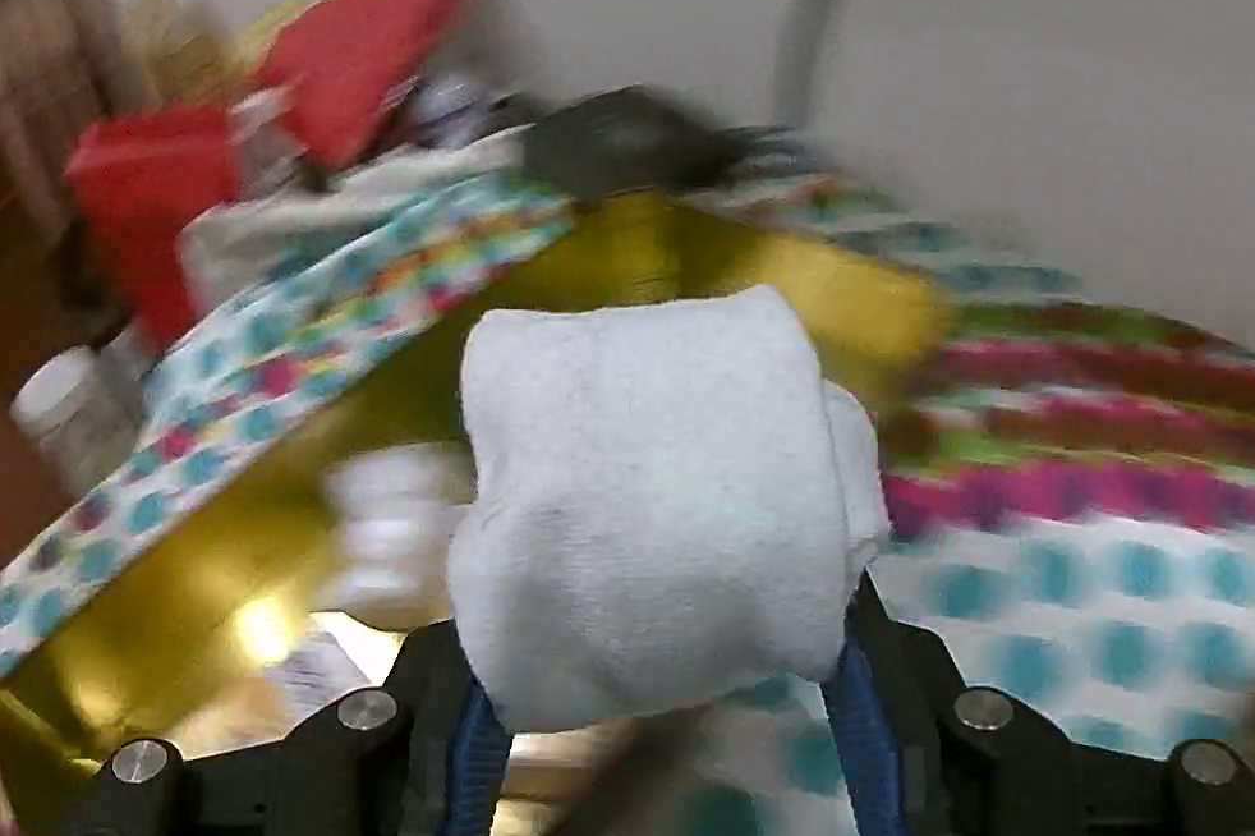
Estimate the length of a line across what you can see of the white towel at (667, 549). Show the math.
True span ≈ 5.4 cm
Endpoints: (644, 306), (682, 707)
Span in the image = √((682 − 644)² + (707 − 306)²) = 403 px
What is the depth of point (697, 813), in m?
0.191
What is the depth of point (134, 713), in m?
0.211
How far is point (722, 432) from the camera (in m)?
0.095
